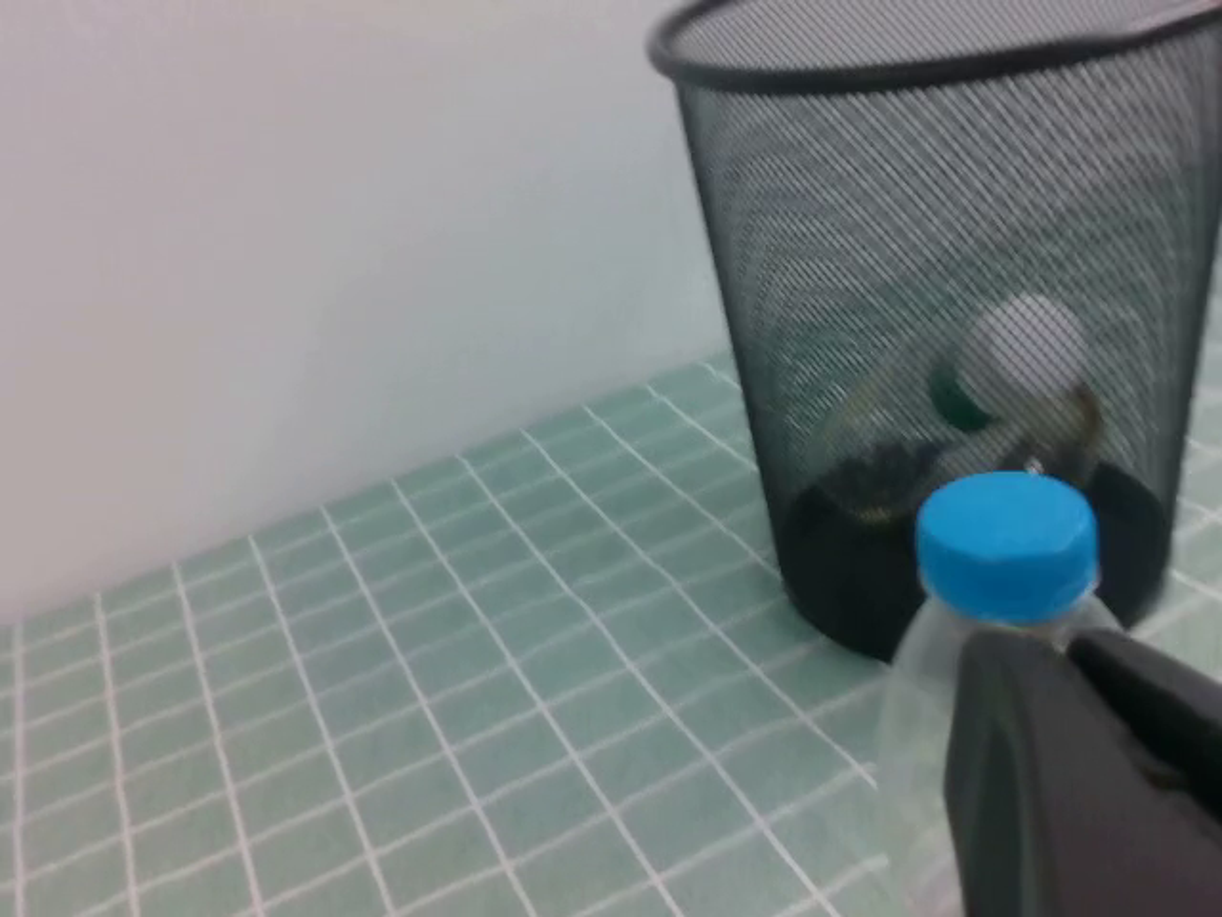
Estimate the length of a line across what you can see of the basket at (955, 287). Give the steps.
Physical size ≈ 17.3 cm
Opposite edges: (730, 330), (1201, 330)
Size in the image = 1201 − 730 = 471 px
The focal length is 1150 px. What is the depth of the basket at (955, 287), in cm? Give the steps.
Distance = focal length × physical size ÷ size in the image = 1150 × 17.3 ÷ 471 = 42.2 cm
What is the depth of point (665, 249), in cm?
77.7
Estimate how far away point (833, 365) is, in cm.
44.1
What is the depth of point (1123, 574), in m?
0.47
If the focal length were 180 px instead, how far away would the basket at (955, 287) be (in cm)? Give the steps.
Distance = focal length × physical size ÷ size in the image = 180 × 17.3 ÷ 471 = 6.6 cm
